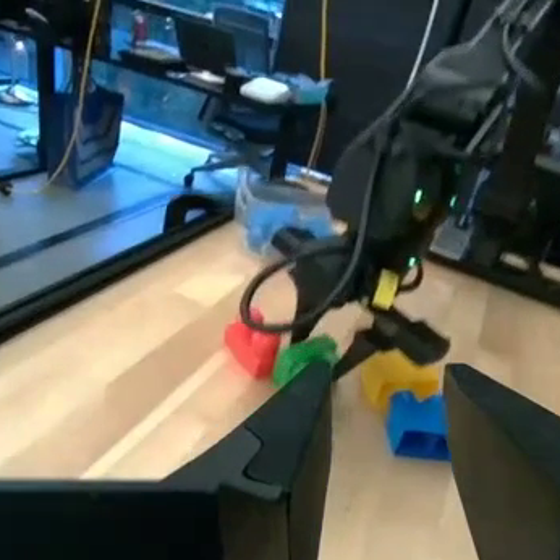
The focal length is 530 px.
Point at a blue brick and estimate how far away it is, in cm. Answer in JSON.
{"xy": [416, 426], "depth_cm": 42.7}
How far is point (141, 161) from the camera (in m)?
3.353
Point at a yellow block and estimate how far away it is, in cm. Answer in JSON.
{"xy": [392, 374], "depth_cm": 48.1}
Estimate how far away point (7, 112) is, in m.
3.466
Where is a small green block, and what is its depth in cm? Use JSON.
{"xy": [316, 348], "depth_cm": 47.5}
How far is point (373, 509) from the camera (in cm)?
38.5
